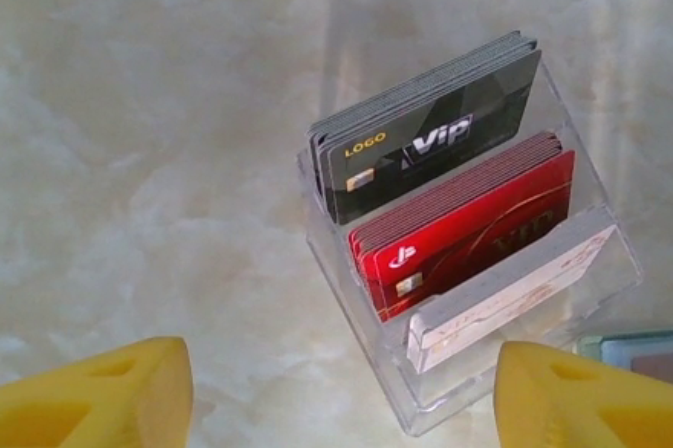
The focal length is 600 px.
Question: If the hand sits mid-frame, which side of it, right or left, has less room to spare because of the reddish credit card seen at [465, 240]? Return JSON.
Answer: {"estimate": "right"}

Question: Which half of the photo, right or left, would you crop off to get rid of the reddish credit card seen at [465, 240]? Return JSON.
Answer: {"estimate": "right"}

